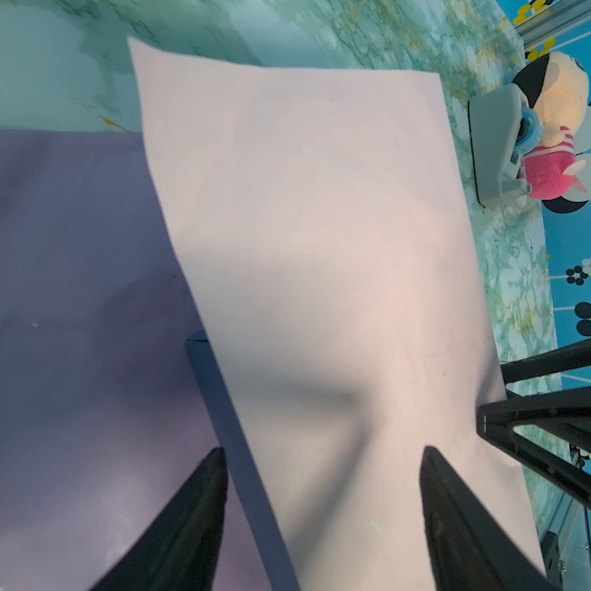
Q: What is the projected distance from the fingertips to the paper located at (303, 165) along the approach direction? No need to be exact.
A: 0.04 m
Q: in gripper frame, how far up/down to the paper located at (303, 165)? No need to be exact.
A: up 0.07 m
